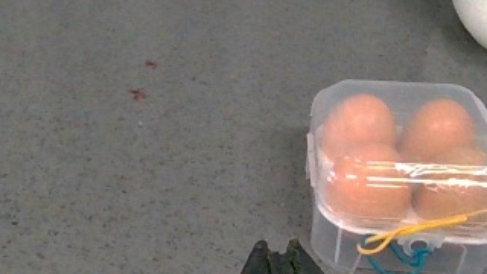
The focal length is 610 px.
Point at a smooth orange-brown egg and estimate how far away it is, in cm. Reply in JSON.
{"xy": [361, 119], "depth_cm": 33.5}
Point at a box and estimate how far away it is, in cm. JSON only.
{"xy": [416, 180], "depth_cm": 29.4}
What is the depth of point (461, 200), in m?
0.293
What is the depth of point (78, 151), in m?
0.393
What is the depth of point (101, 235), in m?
0.332
